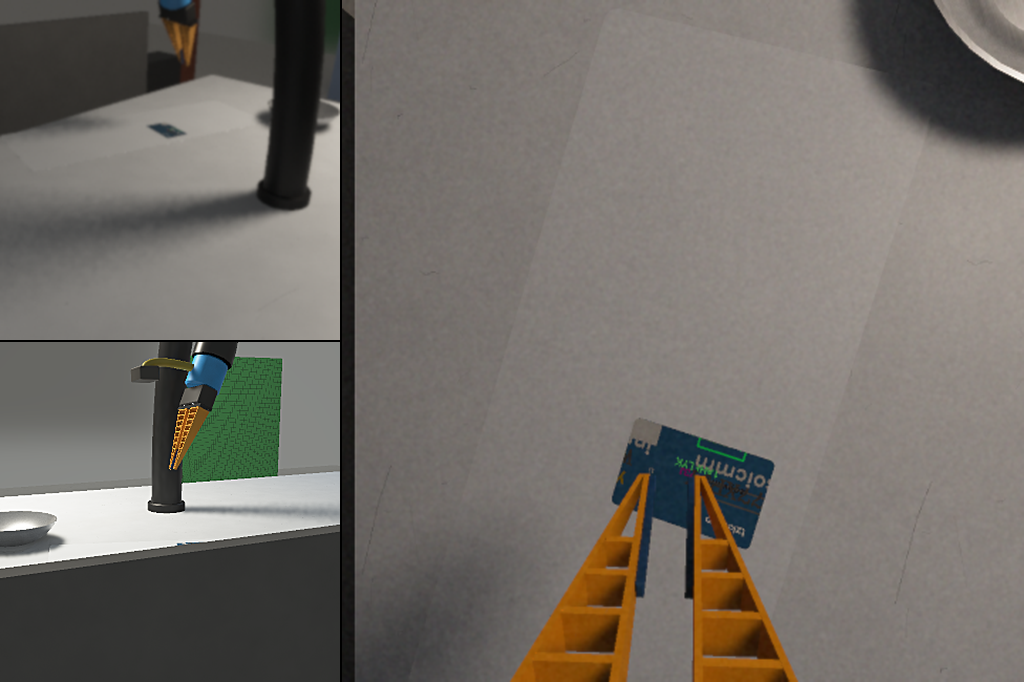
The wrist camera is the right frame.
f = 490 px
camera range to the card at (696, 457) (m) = 0.290
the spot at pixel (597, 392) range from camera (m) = 0.298
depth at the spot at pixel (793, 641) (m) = 0.284
